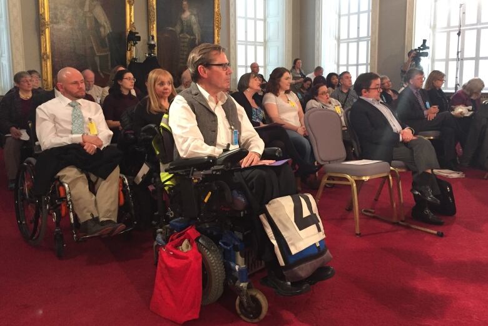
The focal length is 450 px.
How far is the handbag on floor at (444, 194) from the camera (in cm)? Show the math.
Endpoints: (443, 179), (443, 216)
Real size ≈ 30.2 cm
Size in pixels = 216 - 179 = 37 px
Distance from the camera = focal length · real size / size in pixels = 450 · 30.2 / 37 = 367.3 cm
